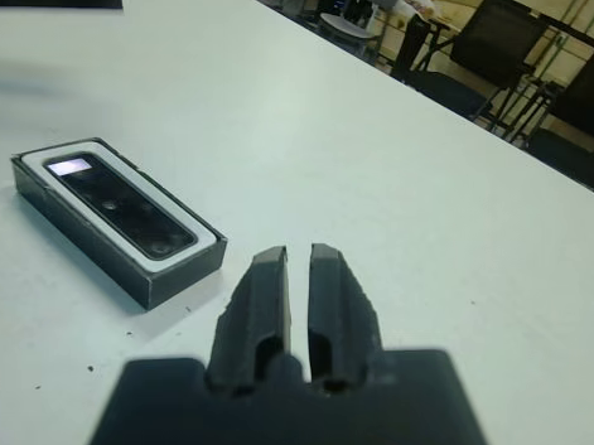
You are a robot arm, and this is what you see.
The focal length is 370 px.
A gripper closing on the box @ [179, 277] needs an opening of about 5.3 cm.
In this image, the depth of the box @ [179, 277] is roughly 17.8 cm.
